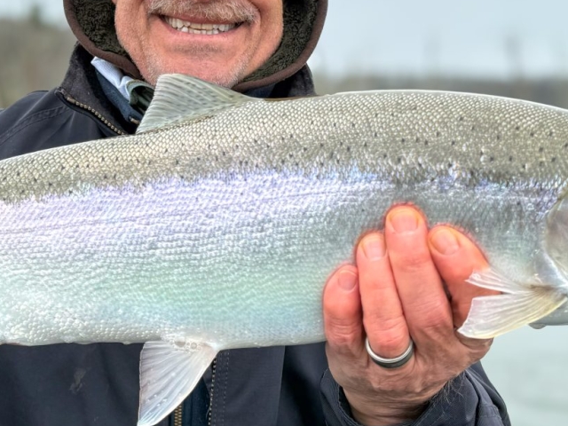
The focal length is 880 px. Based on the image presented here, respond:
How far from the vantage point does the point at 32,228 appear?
2178 millimetres

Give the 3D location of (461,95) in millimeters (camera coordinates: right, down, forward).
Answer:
(454, -304, 2266)

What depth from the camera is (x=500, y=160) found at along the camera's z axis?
7.05 feet

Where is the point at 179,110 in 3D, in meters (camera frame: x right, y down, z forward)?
(-0.28, -0.27, 2.31)

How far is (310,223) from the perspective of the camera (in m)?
2.10

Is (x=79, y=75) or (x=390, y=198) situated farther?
(x=79, y=75)

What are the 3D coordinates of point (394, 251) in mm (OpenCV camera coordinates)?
(247, 84, 2017)

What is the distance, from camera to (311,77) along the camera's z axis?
301 cm

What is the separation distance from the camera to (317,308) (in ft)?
6.95

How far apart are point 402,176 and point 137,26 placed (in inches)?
45.5

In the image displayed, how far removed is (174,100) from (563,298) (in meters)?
1.08

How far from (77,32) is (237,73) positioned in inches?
24.0

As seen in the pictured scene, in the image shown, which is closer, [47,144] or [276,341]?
[276,341]

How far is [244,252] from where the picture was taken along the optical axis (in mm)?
2107

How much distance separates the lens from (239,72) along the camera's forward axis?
278 cm

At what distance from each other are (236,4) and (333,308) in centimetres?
117

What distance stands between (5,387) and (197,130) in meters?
0.86

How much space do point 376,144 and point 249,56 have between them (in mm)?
840

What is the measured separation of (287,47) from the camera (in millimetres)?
3037

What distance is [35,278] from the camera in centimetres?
217
